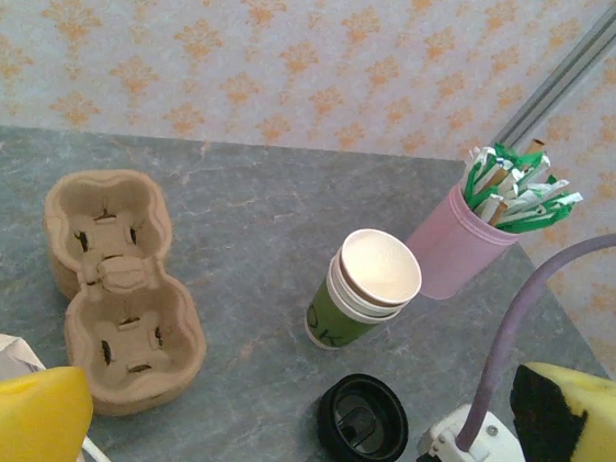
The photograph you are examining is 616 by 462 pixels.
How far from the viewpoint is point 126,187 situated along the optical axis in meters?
0.417

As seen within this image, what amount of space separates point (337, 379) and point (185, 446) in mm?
181

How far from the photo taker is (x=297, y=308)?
1.764 ft

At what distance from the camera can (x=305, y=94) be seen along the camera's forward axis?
656 millimetres

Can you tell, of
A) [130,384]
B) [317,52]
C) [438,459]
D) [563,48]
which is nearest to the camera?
[438,459]

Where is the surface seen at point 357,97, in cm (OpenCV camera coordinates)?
(8.0, -21.4, 69.2)

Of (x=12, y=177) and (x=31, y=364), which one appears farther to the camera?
(x=12, y=177)

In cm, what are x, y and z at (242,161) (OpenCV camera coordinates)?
(-10.2, -10.7, 66.6)

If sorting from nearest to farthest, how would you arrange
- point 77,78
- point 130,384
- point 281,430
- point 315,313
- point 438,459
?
point 438,459
point 130,384
point 281,430
point 315,313
point 77,78

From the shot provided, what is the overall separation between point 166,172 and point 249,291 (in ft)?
0.693

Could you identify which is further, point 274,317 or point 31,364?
point 274,317

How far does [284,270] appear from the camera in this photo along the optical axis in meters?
0.567

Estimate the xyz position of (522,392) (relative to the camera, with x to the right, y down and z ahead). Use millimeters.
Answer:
(45, 34, 91)

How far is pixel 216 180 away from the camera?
62.1cm

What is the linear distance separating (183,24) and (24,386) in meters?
0.528

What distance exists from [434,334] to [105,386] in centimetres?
42.4

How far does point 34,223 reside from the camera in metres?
0.476

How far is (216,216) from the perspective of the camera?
58.0 cm

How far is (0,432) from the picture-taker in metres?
0.067

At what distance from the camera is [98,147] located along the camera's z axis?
1.895ft

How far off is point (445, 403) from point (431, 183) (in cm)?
42.0

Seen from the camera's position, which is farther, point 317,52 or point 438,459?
point 317,52

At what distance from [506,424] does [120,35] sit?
673mm
